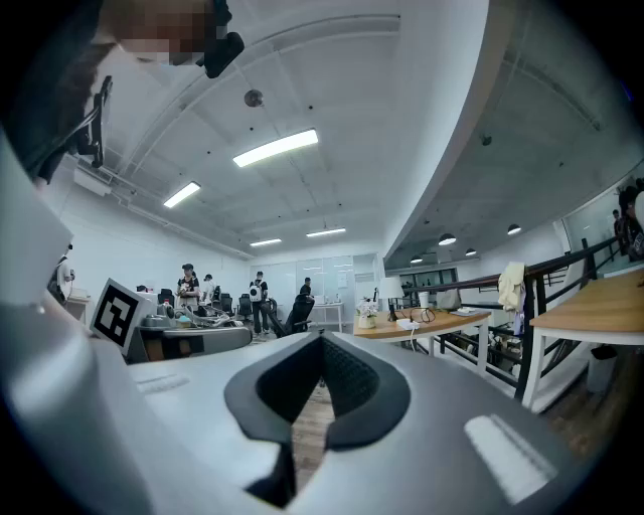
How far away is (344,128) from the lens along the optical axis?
2.190 meters

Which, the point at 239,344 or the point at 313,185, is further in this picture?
the point at 313,185

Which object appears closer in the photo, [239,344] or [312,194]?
[239,344]

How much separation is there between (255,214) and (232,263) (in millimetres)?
2211

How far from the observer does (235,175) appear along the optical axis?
300.5 cm

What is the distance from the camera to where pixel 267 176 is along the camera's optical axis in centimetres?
321.8

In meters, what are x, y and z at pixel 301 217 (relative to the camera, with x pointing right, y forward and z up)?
(-0.702, 5.010, 1.341)

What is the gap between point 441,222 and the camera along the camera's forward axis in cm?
443.2

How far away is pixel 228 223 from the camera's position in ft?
16.312

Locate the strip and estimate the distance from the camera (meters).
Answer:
(407, 324), 0.853 meters

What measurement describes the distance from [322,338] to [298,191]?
4.192 m

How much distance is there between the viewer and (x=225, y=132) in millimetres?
1928

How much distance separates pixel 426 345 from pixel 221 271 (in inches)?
239.04

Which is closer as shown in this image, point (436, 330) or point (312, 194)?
point (436, 330)

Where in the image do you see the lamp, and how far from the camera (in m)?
(389, 288), 1.141 m

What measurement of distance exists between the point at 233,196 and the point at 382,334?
14.921ft

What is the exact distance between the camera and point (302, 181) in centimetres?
348.0

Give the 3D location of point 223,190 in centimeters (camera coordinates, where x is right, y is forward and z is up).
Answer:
(-256.8, 338.8, 175.0)

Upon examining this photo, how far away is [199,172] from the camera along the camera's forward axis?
2633 millimetres
